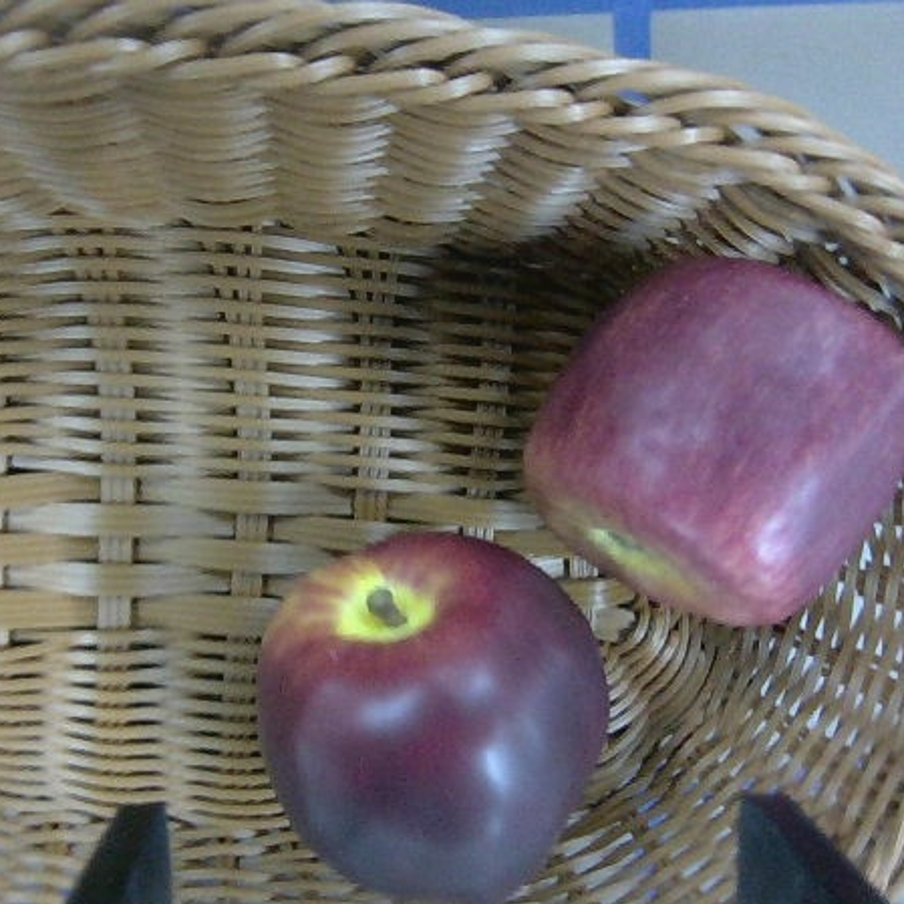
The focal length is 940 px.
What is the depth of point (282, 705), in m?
0.197
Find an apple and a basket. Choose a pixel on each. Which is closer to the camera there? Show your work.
Apple: at (435, 685), depth ~ 18.3 cm
Basket: at (139, 307), depth ~ 22.8 cm
Depths: 18.3 < 22.8
Closer to the camera: apple
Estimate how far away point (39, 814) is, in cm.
26.0
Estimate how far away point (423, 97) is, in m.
0.172
